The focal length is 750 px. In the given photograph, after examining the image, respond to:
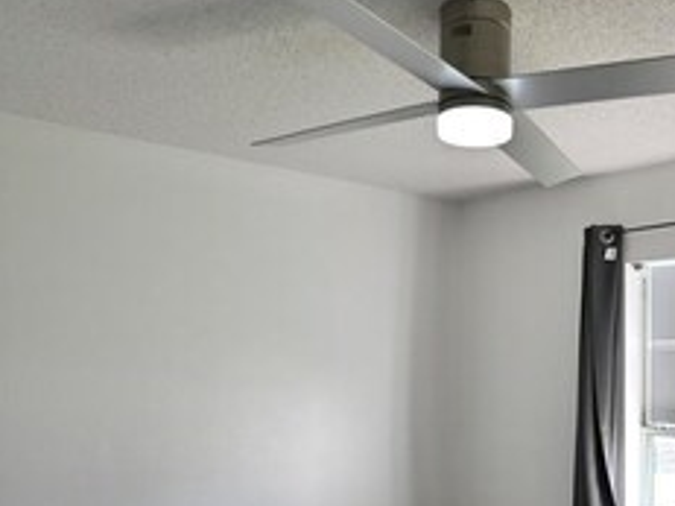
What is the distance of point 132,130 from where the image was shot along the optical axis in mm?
3255

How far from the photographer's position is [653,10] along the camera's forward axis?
187 centimetres

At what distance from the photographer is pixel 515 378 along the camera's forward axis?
12.3ft

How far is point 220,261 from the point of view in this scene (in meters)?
3.53

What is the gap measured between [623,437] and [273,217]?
193cm

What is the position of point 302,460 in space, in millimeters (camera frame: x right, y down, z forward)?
(-144, 1014, 3599)

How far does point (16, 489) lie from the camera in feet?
9.80

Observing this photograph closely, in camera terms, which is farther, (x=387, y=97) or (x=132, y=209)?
(x=132, y=209)

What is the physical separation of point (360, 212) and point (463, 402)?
1.18m

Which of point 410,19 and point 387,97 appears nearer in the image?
point 410,19

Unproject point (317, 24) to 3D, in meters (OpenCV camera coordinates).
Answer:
(-0.03, -0.59, 2.13)

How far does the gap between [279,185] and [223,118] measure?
0.74m

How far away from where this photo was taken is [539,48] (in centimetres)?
212

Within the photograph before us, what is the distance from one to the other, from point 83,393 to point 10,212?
729mm

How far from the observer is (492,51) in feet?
5.99

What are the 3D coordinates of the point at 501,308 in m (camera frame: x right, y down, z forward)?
(0.90, 0.31, 3.90)

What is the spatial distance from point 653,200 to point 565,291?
622 millimetres

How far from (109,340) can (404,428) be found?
1.55 metres

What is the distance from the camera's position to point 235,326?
3.52 metres

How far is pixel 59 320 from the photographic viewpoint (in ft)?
10.4

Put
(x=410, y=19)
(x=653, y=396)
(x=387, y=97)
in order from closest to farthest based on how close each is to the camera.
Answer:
(x=410, y=19)
(x=387, y=97)
(x=653, y=396)

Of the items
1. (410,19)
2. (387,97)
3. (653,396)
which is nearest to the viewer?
(410,19)
